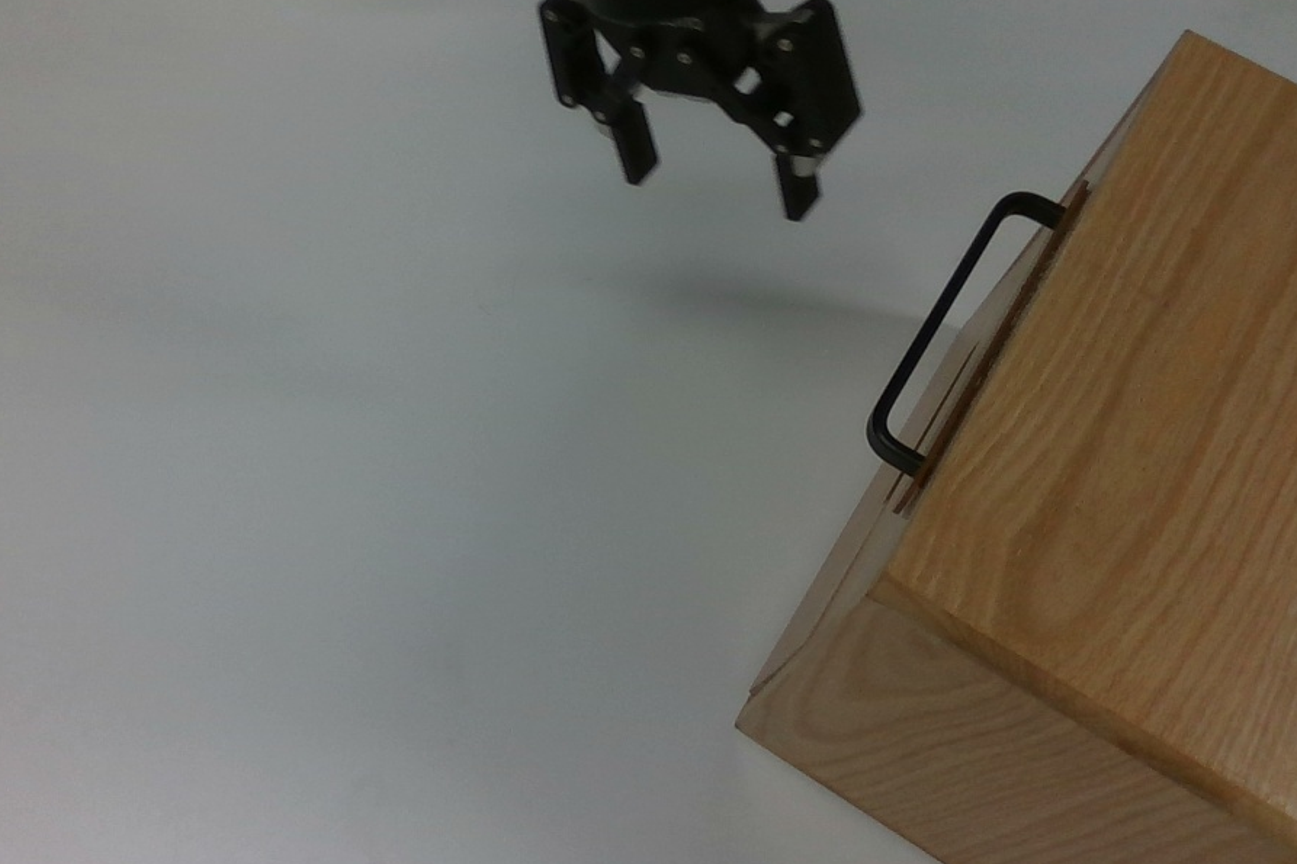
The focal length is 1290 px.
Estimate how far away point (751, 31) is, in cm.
54.1
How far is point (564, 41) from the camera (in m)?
0.61
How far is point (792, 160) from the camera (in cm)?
57.5
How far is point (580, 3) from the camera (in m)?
0.59
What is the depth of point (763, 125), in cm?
56.4
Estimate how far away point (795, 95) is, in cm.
53.9
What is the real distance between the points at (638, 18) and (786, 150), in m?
0.09
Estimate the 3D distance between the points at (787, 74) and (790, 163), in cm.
5.3
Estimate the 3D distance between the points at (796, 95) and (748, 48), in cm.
2.8
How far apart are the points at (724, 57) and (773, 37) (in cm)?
2.4
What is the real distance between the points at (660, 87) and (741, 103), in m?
0.05
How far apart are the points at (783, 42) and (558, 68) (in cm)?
13.5
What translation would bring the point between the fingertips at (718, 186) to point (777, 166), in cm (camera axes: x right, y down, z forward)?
1.8, -0.2, -5.3
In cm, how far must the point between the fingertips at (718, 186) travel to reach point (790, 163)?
5.8
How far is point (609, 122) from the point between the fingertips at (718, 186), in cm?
6.2
